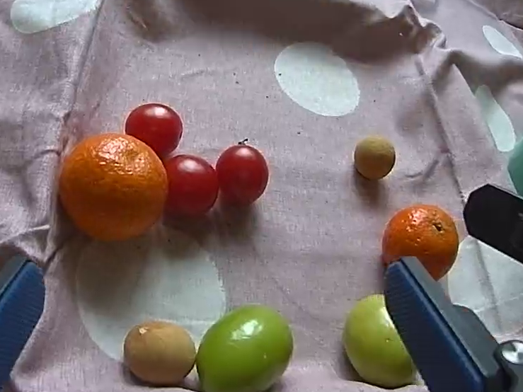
If the robot picked up the green fruit located at column 248, row 347, which horizontal direction would it need to carry it to reach the big orange located at column 114, row 181? left
is the big orange located at column 114, row 181 narrow enough for a gripper opening of 0.019 m? True or false? False.
For moving the big orange located at column 114, row 181 to the green fruit located at column 248, row 347, state the direction in the image: up or down. down
